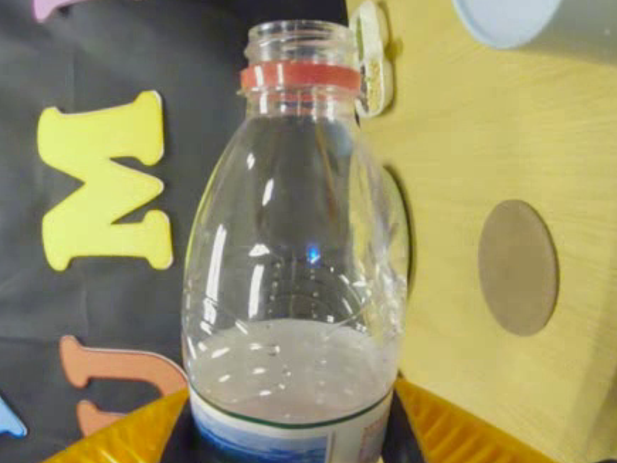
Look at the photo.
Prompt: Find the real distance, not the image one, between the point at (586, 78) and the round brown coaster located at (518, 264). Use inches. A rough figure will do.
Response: ~7 inches

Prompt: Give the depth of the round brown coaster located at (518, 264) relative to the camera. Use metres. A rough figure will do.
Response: Roughly 0.34 metres from the viewpoint.

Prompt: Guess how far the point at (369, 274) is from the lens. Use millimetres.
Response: The camera is 108 millimetres from the point at (369, 274).

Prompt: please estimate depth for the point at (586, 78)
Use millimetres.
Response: 233 millimetres from the camera.

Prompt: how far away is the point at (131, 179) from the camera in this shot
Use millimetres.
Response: I'd estimate 796 millimetres.

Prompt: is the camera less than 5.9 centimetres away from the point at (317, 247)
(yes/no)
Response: No.

